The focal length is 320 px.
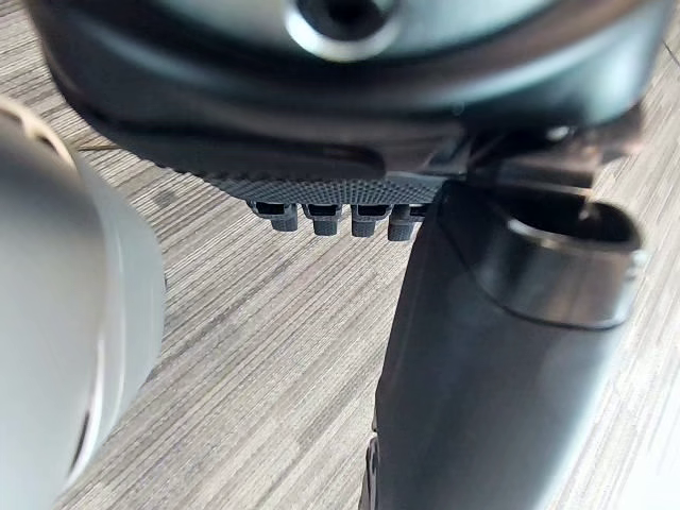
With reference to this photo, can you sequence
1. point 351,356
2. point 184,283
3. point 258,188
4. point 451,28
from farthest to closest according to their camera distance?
point 351,356 → point 184,283 → point 258,188 → point 451,28

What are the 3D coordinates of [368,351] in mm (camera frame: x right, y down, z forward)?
(32, 168, 673)

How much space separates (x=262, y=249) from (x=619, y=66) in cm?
58.4

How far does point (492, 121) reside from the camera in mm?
44

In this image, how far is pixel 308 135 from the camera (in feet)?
0.15

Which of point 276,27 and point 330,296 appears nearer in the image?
point 276,27

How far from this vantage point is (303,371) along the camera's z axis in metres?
0.61

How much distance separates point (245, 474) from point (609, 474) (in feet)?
3.90

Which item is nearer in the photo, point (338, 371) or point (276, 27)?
point (276, 27)

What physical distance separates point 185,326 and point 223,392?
13.1 cm

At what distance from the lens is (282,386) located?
23.23 inches

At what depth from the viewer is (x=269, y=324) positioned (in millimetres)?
586

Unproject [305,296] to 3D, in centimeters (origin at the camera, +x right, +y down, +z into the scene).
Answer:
(-9.3, 4.8, 61.9)

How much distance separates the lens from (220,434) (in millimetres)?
540

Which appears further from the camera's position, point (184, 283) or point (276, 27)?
point (184, 283)

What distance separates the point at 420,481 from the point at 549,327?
36mm

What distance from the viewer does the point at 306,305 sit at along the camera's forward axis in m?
0.62

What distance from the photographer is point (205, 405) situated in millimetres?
532

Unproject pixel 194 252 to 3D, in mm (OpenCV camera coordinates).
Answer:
(-268, -34, 537)

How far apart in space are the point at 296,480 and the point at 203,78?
2.280 feet

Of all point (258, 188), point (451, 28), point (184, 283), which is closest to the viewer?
point (451, 28)

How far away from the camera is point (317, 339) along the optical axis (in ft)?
2.05

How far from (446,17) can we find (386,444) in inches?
2.70
